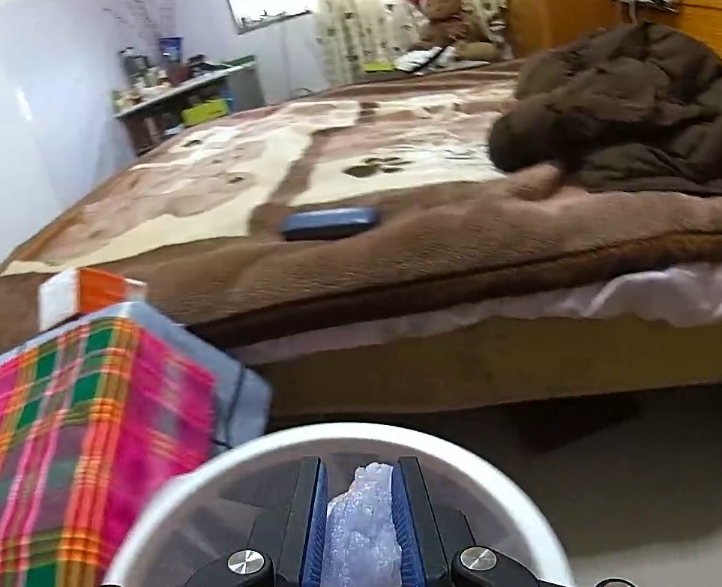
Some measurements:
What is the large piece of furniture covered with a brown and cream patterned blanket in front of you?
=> A bed
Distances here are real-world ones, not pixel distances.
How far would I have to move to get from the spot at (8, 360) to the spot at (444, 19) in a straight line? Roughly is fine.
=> Around 236cm.
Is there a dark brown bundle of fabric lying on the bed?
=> Yes, there is.
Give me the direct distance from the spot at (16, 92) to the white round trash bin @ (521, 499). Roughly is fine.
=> Around 226cm.
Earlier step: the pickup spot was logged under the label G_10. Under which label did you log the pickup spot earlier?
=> G_10
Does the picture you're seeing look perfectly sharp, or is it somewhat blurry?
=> Somewhat blurry
